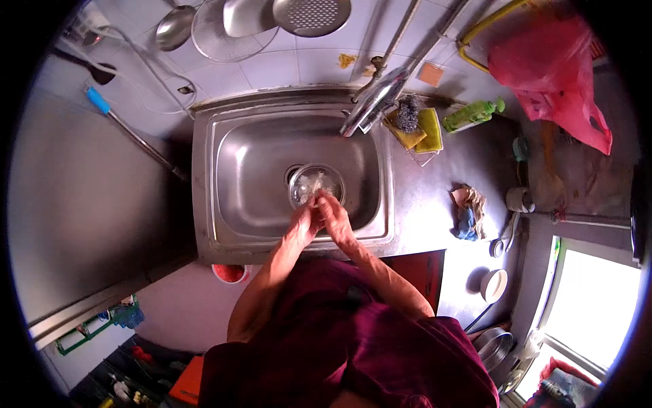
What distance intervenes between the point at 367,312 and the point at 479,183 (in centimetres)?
69.3

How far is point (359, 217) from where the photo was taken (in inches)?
30.26

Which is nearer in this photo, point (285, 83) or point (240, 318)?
point (240, 318)

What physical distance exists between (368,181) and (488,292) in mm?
720

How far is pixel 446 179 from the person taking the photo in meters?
0.636

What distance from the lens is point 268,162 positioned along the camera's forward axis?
2.457ft

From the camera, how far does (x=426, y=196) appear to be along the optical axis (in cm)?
63.5

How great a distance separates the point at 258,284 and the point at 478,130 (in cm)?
91.5

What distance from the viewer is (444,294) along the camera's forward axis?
0.682m

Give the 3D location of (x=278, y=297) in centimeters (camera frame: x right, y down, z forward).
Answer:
(-10.2, 17.4, 39.2)

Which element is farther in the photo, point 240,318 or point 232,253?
point 232,253

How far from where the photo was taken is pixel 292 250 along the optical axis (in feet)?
1.554

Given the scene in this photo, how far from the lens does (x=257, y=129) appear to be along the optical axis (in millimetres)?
702

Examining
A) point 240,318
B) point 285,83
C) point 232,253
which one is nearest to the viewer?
point 240,318

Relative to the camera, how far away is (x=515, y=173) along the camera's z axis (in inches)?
25.41

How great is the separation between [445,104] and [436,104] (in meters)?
0.037

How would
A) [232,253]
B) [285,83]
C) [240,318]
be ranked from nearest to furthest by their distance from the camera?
[240,318]
[285,83]
[232,253]

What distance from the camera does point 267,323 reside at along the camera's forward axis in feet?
1.049

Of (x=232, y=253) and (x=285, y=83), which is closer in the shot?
(x=285, y=83)

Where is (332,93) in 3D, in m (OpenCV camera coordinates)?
(0.013, -0.376, 0.589)

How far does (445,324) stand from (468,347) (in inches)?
2.87

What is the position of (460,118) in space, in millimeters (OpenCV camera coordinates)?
(442, -311, 544)

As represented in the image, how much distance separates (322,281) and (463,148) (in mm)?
678
